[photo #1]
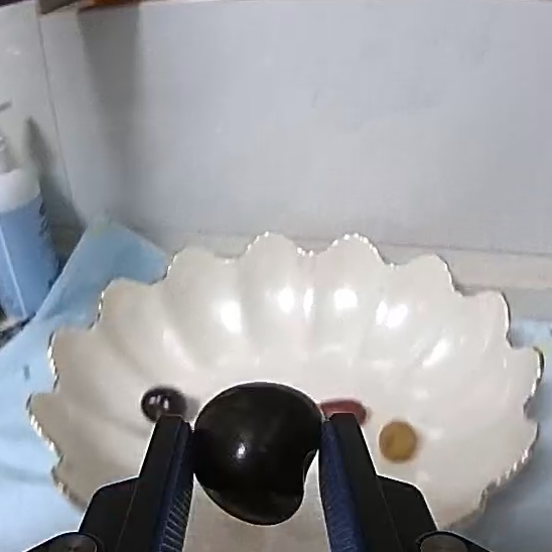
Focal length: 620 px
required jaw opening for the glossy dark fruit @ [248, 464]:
2.5 cm
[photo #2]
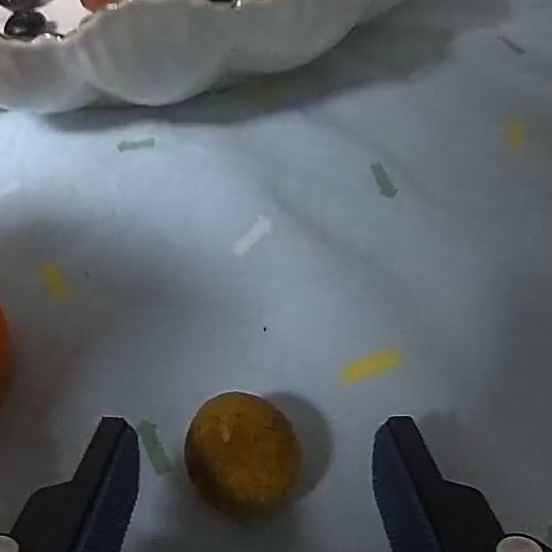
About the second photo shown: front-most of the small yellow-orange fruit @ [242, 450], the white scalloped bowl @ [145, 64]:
the small yellow-orange fruit
